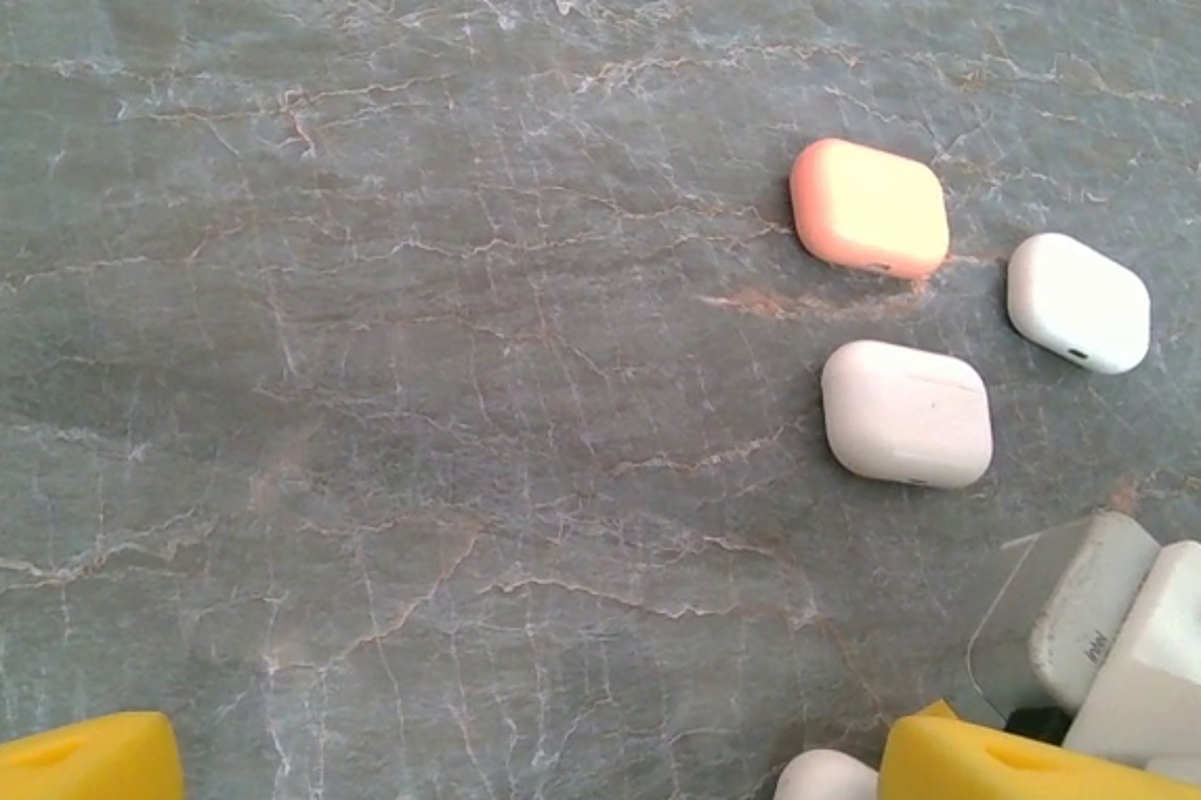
1. Give your best guess for how wide the white charging case @ column 1082, row 305 is.
2.4 inches
2. Could you estimate how far the white charging case @ column 1082, row 305 is from the camera?
11.9 inches
